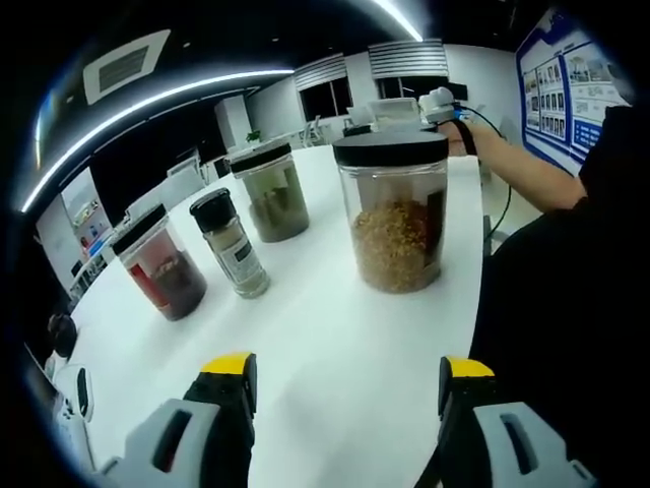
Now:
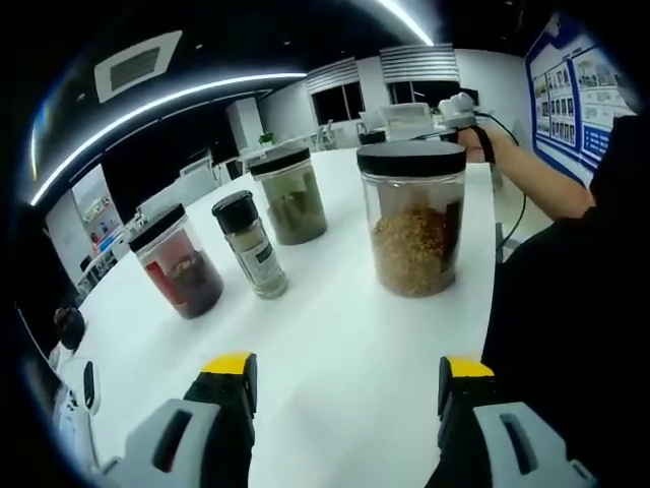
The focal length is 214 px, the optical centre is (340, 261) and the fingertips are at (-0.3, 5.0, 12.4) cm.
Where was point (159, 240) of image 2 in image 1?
[142, 241]
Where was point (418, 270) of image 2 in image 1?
[400, 265]
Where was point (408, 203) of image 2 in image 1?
[390, 196]
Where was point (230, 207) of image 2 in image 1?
[207, 205]
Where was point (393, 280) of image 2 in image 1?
[376, 276]
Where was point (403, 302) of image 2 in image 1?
[386, 298]
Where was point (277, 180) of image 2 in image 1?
[259, 177]
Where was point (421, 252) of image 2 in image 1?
[403, 246]
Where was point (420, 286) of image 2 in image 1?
[403, 282]
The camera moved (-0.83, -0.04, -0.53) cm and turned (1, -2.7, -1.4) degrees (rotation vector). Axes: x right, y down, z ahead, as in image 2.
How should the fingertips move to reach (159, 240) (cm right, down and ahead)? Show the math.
In image 1: (142, 241)
Lens distortion: too large to triangulate
Depth by eye ≈ 15.6 cm
Right of the camera ≈ -18.1 cm
Down from the camera ≈ -2.1 cm
Offset = (right, down, depth) - fingertips = (-18.1, -2.1, 15.6) - (-0.3, 5.0, 12.4) = (-17.8, -7.1, 3.2) cm
Between the fingers? no
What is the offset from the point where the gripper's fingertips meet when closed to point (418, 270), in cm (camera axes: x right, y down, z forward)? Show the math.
In image 1: (400, 265)
Lens distortion: small
Corrected for the turn = (400, 265) rotated by (-1, 2.7, 1.4) degrees = (411, 270)
Disparity in x = 411 - 418 = -7 px, too small to triangulate
Depth by eye ≈ 16.2 cm
Right of the camera ≈ 6.2 cm
Down from the camera ≈ 0.8 cm
Offset = (right, down, depth) - fingertips = (6.2, 0.8, 16.2) - (-0.3, 5.0, 12.4) = (6.5, -4.2, 3.8) cm
Between the fingers? no
